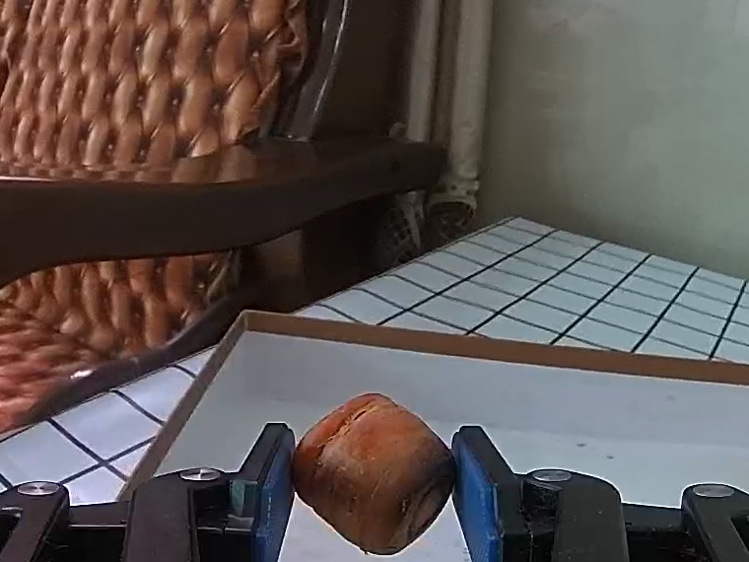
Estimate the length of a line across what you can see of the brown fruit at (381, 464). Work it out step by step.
Physical span ≈ 2.6 cm
Opposite edges: (326, 520), (423, 423)
Apparent span = √((423 - 326)² + (520 - 423)²) = 137 px
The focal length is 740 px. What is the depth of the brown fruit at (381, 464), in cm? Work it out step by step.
Depth = focal length · physical span / apparent span = 740 · 2.6 / 137 = 14.0 cm
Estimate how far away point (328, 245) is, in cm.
63.3
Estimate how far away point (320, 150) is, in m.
0.595
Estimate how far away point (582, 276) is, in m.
0.574
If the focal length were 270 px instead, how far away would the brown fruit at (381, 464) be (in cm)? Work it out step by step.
Depth = focal length · physical span / apparent span = 270 · 2.6 / 137 = 5.1 cm
